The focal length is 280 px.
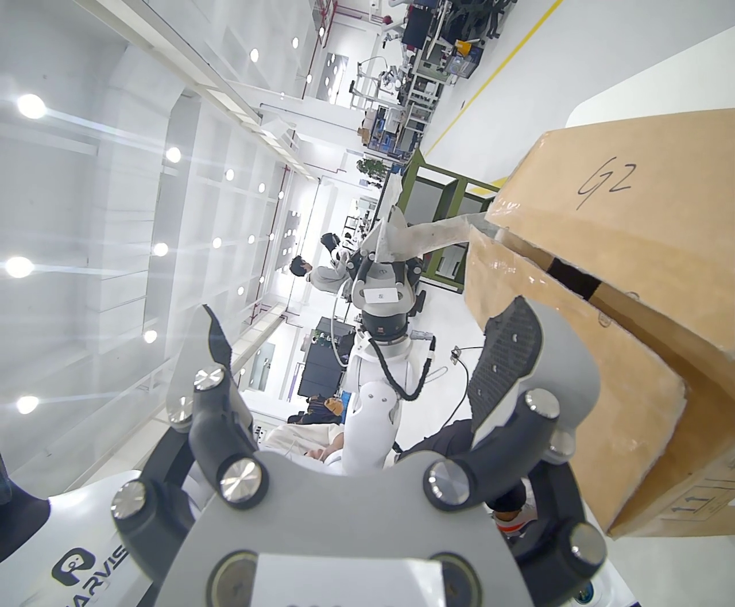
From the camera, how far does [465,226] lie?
1.273ft

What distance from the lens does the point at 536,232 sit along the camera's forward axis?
24.8 centimetres

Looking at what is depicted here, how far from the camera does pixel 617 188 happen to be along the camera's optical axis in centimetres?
18.2

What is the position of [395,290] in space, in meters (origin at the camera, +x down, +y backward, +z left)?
(-0.006, -0.318, -0.049)

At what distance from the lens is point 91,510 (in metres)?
0.285

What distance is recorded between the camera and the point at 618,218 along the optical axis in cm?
17.3

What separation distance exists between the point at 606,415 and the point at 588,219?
14.1cm

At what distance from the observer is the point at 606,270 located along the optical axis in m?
0.166

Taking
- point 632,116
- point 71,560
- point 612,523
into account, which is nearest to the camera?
point 612,523

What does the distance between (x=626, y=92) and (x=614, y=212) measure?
39.2cm

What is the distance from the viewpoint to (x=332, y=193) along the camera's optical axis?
5.896 metres

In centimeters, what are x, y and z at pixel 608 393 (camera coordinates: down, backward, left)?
(6.1, -15.9, -16.2)

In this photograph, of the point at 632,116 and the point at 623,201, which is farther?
the point at 632,116

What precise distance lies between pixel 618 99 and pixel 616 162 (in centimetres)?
34.8

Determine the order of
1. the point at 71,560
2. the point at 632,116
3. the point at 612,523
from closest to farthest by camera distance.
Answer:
the point at 612,523, the point at 71,560, the point at 632,116

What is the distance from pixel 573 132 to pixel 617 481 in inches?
12.05

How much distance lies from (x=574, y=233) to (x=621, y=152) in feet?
0.233

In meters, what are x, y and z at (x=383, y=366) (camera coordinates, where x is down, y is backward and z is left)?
(0.091, -0.352, -0.040)

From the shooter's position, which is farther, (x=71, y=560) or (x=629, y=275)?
(x=71, y=560)

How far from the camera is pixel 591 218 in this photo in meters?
0.196

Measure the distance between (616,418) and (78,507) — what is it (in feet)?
1.704

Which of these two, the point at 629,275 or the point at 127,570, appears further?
the point at 127,570

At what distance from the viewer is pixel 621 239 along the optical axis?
0.165 metres
